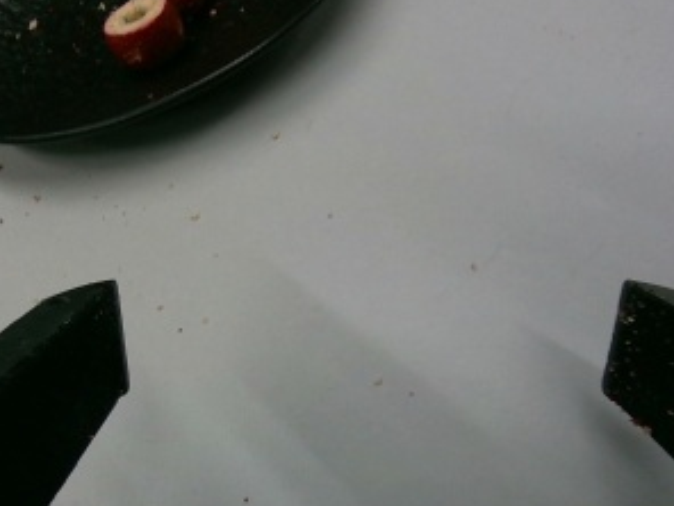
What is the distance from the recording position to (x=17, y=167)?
19.3 centimetres

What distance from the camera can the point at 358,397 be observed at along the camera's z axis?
117 millimetres

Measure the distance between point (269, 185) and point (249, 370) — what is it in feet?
0.202

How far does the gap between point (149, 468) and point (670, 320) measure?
11.2 centimetres

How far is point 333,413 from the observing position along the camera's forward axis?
11.6 centimetres

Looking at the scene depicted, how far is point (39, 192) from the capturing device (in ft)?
0.596

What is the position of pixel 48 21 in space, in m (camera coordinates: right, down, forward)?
(-0.138, -0.111, 0.231)

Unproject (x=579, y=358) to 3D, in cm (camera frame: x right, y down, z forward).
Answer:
(5.4, 2.4, 11.2)

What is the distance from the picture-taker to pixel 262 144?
0.171 metres

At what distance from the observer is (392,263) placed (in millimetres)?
135

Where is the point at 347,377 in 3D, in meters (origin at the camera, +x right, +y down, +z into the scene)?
(0.002, 0.030, 0.120)

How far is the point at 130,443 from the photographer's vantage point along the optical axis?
0.122 m

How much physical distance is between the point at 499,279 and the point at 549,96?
6.7cm

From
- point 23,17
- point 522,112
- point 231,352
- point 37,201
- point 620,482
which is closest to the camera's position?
point 620,482

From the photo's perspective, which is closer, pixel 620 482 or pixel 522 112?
pixel 620 482

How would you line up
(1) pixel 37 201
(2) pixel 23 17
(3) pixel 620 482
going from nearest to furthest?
(3) pixel 620 482 → (1) pixel 37 201 → (2) pixel 23 17

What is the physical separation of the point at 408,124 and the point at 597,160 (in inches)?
2.21

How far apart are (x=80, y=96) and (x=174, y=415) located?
0.433 feet

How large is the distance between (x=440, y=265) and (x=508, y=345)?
0.088 ft

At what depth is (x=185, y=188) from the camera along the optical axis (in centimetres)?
16.7

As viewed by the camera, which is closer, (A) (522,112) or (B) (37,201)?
(A) (522,112)

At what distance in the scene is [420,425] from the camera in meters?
0.111
